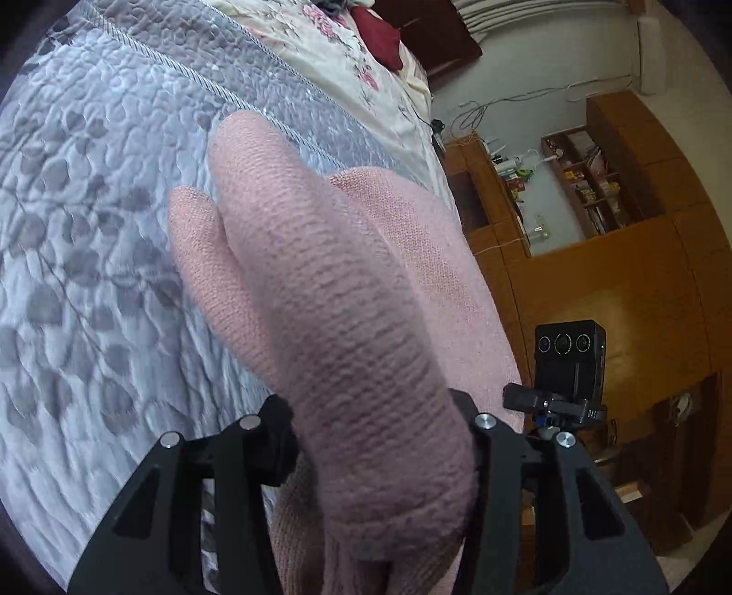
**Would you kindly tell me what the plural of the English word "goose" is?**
Geese

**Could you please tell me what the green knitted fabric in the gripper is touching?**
The knitted fabric is pink, not green.

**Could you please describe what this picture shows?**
A black gripper holds up a bunched pink knitted cloth item beside a bed with a quilted cover, with wooden furniture along the wall in the background.

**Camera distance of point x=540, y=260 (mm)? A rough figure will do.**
1552 mm.

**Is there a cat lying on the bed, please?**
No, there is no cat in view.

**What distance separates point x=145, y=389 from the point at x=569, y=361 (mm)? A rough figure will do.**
344 mm.

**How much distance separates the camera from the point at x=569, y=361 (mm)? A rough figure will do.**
233 mm.

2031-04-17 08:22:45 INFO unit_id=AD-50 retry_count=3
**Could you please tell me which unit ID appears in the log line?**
The unit ID in the log line is AD-50.

